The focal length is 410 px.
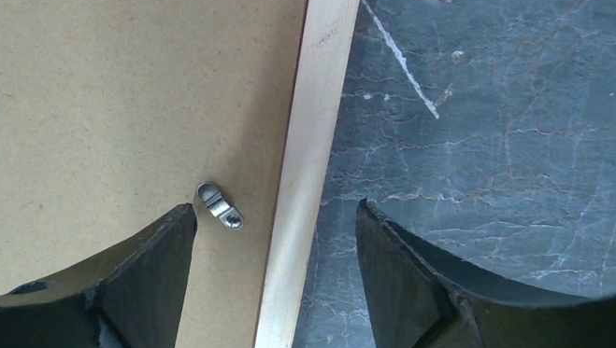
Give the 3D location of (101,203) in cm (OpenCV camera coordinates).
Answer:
(-8.6, 1.2, 16.2)

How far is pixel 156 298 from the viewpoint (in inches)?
3.87

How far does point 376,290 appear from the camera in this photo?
0.391 feet

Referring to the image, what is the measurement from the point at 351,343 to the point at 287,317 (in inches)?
1.41

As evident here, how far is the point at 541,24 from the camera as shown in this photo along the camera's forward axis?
0.479 ft

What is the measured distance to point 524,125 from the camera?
158 mm

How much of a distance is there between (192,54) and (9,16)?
2.65 inches

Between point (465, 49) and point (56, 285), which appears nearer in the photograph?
point (56, 285)

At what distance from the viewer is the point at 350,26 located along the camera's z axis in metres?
0.137

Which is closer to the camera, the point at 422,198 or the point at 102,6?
the point at 102,6

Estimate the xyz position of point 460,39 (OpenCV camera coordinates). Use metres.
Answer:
(0.054, -0.048, 0.147)

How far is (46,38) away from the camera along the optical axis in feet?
0.457

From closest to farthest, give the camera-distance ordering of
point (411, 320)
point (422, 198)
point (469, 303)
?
point (469, 303), point (411, 320), point (422, 198)

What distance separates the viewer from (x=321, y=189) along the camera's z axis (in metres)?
0.158

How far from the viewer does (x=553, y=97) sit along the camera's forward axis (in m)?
0.155

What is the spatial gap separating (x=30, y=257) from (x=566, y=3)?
0.234m

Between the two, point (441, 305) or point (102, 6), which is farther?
point (102, 6)

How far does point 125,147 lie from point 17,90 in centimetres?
4.6

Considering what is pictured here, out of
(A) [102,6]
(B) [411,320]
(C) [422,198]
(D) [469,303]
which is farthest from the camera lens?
(C) [422,198]

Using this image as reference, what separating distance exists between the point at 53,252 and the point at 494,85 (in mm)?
192

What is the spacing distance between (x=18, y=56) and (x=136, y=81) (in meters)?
0.045

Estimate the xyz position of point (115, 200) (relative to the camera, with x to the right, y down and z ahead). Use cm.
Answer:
(-8.0, 1.1, 16.1)

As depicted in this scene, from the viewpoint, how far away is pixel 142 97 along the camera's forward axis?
0.148 meters
